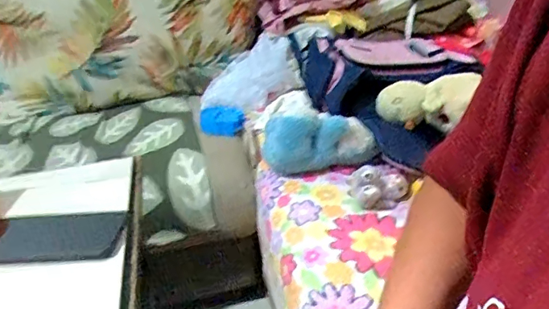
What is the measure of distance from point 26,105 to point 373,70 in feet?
3.01

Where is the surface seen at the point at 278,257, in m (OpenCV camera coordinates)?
(0.006, 0.172, 0.797)

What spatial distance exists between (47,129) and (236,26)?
1.878ft

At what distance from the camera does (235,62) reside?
1277mm

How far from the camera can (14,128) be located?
1219mm

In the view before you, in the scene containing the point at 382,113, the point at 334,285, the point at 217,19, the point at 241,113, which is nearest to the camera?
the point at 334,285

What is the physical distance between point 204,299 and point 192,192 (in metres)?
0.29

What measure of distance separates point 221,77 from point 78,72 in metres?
0.36

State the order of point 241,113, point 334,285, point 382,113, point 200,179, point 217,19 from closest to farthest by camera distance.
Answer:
point 334,285
point 382,113
point 200,179
point 241,113
point 217,19

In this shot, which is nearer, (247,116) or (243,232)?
(243,232)

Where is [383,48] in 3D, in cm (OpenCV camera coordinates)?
(28.3, -27.4, 124.2)

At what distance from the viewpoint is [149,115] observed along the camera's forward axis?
1.24 m

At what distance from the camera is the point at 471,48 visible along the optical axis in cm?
136.6

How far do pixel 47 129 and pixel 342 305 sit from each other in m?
0.95

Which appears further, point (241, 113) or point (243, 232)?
point (241, 113)

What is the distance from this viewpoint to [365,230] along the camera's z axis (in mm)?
737

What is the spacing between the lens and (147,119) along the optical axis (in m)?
1.23

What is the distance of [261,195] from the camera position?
0.93 metres

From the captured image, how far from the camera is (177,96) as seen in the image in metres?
1.32

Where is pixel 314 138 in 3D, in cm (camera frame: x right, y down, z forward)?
(7.2, -2.8, 85.9)

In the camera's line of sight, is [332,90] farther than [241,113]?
No

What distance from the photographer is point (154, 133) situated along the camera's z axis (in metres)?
1.11

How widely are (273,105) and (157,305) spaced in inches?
20.38
